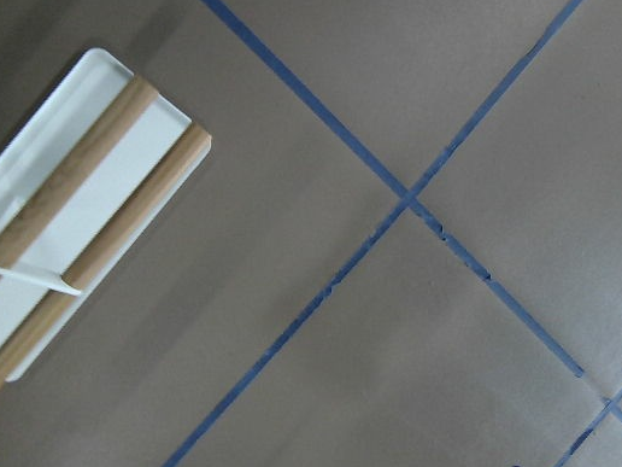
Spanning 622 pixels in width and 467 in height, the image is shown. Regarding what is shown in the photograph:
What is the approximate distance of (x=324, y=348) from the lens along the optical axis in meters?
0.515

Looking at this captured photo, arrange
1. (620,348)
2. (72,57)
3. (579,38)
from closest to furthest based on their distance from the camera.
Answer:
(72,57) → (579,38) → (620,348)

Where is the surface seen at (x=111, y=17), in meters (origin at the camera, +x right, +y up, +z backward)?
(-0.138, 0.149, -0.387)

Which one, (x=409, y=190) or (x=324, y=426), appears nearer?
(x=409, y=190)

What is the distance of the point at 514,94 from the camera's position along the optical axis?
506 mm

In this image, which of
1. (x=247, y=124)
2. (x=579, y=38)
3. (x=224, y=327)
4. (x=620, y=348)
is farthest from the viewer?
(x=620, y=348)

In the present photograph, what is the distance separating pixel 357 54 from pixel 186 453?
14.65 inches

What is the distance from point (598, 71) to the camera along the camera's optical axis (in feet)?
1.731

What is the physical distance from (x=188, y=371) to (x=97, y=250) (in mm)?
188

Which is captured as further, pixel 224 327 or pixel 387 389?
pixel 387 389

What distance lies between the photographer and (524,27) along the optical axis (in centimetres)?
49.0

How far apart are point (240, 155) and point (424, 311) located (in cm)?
23.7

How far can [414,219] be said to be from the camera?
508 mm

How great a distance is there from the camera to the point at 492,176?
52.2cm

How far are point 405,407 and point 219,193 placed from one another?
0.292 m

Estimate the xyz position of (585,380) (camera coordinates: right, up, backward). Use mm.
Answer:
(313, -168, -639)

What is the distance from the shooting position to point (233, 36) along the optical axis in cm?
41.6

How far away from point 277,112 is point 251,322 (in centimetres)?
17.9

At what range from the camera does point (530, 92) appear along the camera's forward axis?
1.674 ft

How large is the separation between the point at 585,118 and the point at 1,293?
0.529 m

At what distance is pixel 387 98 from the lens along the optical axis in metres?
0.468

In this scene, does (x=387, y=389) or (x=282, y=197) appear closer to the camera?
(x=282, y=197)

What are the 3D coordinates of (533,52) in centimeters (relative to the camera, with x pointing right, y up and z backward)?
(19.9, 16.2, -50.0)
